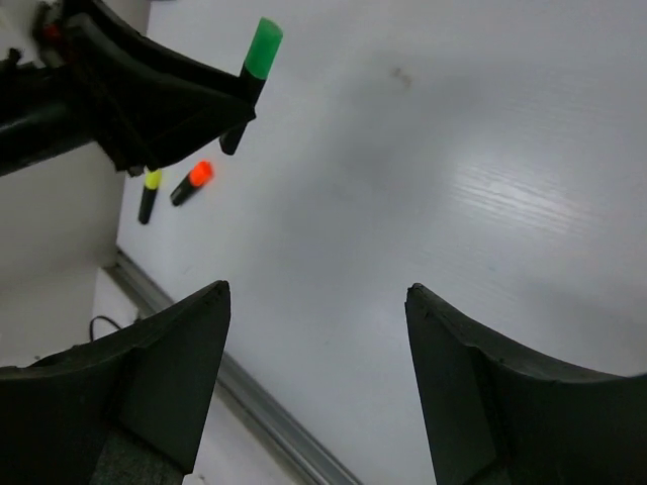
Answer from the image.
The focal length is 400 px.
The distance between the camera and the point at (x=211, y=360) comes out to 13 centimeters.
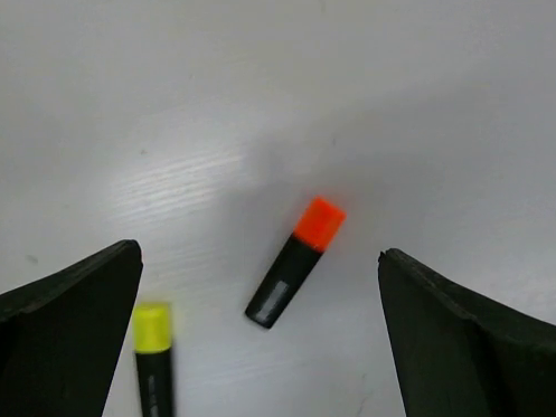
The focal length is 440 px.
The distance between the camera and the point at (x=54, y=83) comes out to 32 centimeters.
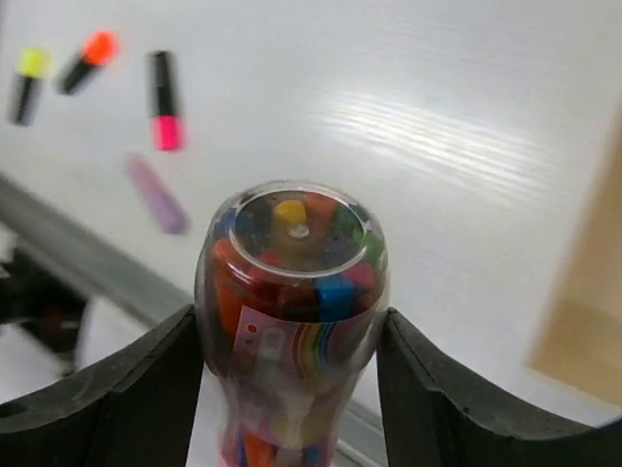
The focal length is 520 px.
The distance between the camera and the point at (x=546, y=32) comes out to 35 centimeters.
